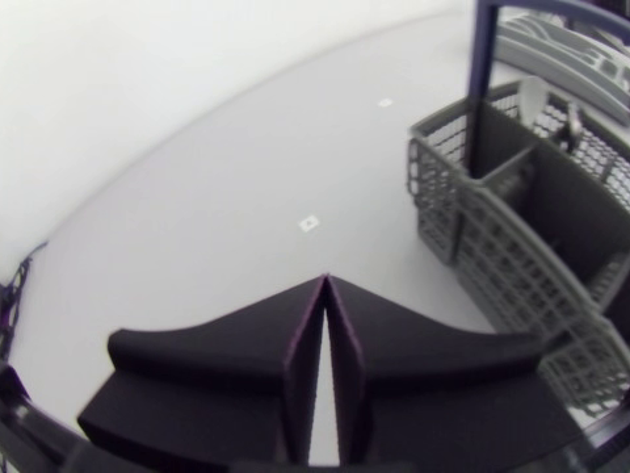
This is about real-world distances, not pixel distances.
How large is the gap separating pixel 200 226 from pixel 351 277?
200 mm

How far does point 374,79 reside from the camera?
1.480 ft

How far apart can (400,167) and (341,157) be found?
2.99 inches

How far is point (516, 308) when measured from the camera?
0.167m

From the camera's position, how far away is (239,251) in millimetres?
311

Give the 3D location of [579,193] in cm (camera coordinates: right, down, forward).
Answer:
(20.2, -2.8, 15.9)

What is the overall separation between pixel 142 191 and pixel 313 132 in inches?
11.84

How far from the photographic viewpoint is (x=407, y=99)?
0.397m

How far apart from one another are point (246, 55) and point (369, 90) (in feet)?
0.875

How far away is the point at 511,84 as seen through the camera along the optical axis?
19.9cm

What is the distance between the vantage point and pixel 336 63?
1.714 feet

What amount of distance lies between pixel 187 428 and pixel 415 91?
0.482 metres

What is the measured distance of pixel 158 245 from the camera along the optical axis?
352 millimetres

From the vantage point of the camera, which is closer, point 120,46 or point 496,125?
point 496,125

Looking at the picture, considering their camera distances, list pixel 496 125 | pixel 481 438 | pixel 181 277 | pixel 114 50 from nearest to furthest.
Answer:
pixel 481 438 < pixel 496 125 < pixel 181 277 < pixel 114 50

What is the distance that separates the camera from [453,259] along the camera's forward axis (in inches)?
9.04

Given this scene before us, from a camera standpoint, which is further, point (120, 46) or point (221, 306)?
point (120, 46)

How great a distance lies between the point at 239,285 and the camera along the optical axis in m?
0.287

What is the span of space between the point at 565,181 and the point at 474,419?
229 mm

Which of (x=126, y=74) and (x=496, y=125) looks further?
(x=126, y=74)

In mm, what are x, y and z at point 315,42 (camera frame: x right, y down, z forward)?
(-2, -425, 557)

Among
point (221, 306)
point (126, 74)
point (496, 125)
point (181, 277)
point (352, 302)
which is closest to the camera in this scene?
point (352, 302)

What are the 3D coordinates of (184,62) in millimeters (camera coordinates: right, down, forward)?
(-249, -318, 447)
